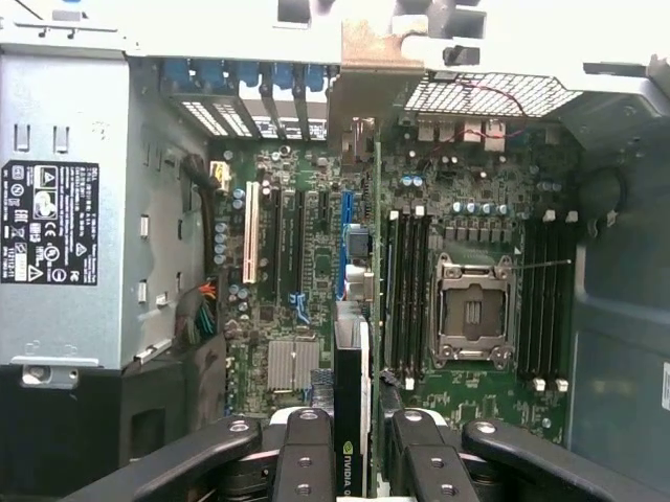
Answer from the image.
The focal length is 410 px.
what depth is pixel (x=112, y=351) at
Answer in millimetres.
216 millimetres.
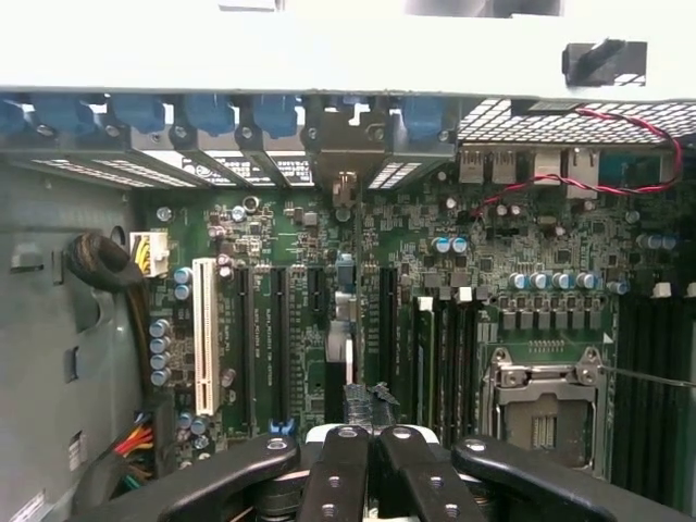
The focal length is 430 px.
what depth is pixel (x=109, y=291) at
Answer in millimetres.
186 millimetres.
